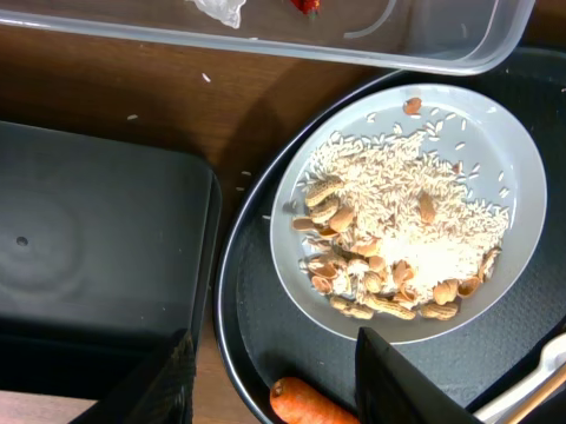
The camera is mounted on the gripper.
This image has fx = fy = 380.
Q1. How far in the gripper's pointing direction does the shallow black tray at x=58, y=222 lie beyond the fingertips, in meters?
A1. 0.165 meters.

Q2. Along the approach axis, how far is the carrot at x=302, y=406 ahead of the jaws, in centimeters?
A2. 12.9 centimeters in the pointing direction.

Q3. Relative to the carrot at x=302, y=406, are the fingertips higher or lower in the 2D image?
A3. The fingertips are higher in the 2D image.

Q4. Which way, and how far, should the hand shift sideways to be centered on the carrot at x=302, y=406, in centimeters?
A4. 1.9 centimeters right.

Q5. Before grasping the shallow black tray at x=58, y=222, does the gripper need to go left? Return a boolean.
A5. True

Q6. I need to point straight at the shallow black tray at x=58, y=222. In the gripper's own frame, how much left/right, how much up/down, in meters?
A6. Shift 0.153 meters left and 0.051 meters down.

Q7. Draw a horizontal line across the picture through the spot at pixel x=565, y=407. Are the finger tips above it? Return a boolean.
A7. True.

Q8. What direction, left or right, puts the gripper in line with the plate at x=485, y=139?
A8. The answer is right.

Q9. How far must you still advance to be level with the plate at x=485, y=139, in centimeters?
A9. 17.7 centimeters along the approach axis.

